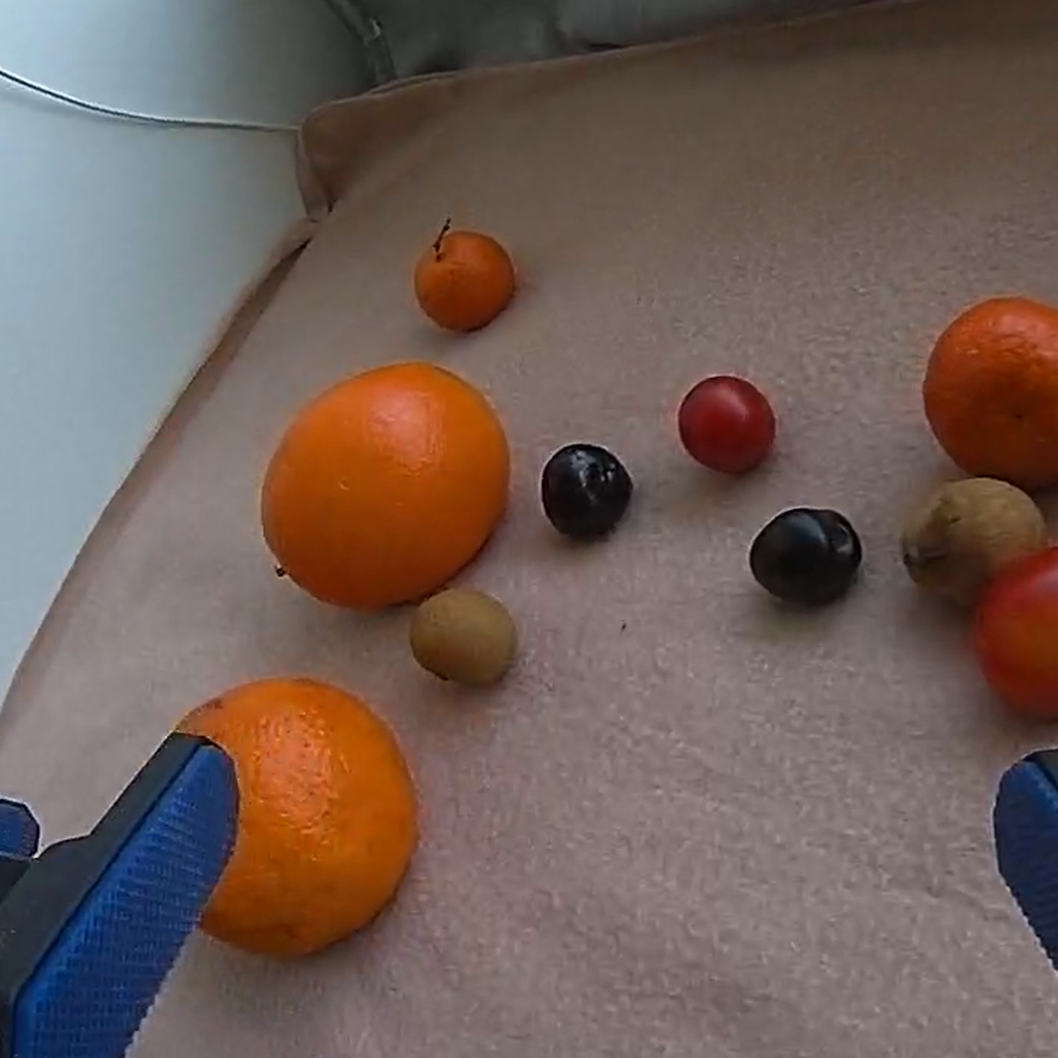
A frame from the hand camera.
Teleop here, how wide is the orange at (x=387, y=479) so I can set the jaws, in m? 0.074 m
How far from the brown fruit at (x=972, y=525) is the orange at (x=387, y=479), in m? 0.147 m
